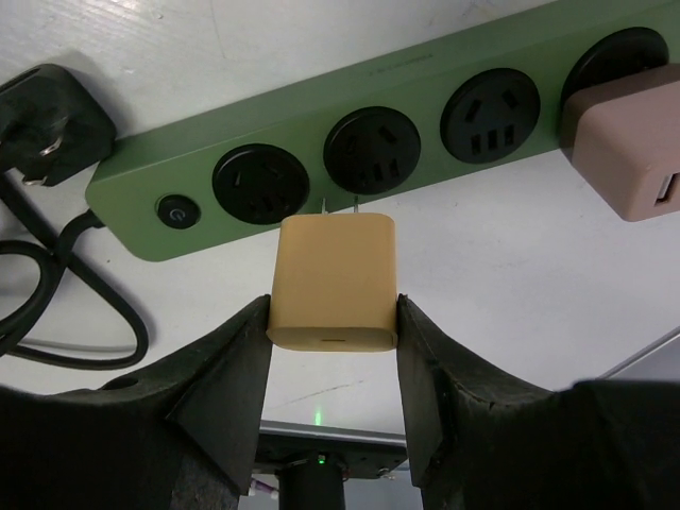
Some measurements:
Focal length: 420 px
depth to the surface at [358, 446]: 16 inches
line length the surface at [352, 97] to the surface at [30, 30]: 4 inches
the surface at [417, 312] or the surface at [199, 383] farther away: The surface at [417, 312]
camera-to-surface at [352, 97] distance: 6 inches
